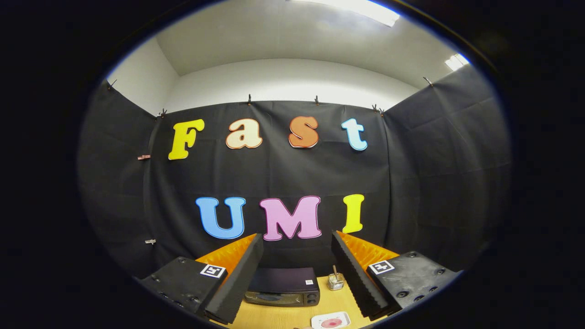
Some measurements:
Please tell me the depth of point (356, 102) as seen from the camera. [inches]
46.5 inches from the camera.

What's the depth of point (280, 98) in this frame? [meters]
It's roughly 1.061 meters from the lens.

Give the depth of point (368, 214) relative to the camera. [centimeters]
Maybe 91.0 centimeters.

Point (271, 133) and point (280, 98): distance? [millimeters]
Close to 410 millimeters.

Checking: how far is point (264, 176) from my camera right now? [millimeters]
Approximately 851 millimeters.

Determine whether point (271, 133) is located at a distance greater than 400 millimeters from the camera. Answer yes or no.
Yes.

